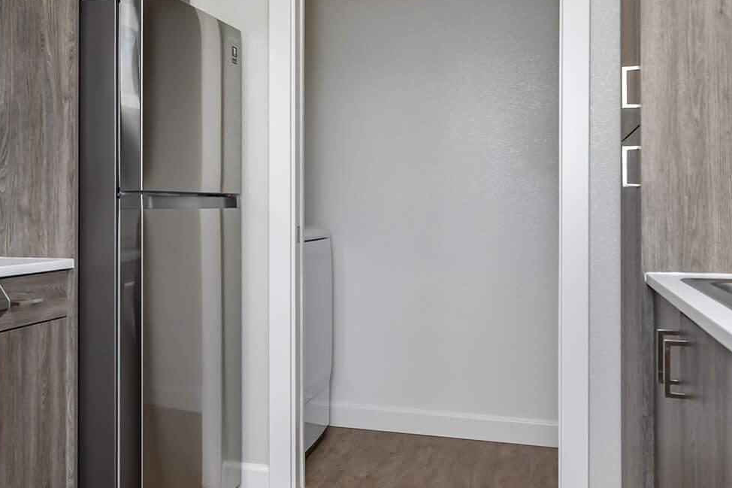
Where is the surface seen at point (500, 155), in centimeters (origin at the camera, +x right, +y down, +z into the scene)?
(58, -40, 415)

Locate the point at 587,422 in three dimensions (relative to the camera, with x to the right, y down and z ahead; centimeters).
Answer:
(67, 55, 295)

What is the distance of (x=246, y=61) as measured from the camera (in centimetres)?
317

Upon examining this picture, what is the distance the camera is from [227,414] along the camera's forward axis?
10.1 ft

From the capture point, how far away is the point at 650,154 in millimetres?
2299

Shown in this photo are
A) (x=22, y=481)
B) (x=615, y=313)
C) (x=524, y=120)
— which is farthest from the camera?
(x=524, y=120)

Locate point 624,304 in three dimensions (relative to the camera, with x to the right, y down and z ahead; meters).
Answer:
(0.69, 0.16, 2.58)

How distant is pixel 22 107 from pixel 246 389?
4.37ft

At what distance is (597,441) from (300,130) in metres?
1.41

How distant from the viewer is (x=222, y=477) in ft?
10.0

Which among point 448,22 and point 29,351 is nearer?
point 29,351

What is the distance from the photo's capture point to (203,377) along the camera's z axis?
2.88 m

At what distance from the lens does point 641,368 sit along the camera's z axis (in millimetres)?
2429

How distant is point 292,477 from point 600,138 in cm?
156

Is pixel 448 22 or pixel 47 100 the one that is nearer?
pixel 47 100

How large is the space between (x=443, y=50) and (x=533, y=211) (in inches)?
33.1

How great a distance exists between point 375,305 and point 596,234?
62.3 inches

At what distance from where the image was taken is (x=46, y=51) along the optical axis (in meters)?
2.38

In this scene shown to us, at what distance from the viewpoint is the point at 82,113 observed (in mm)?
2472

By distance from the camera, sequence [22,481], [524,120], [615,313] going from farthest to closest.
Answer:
1. [524,120]
2. [615,313]
3. [22,481]

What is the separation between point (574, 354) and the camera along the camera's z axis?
295cm

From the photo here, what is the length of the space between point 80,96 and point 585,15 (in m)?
1.58
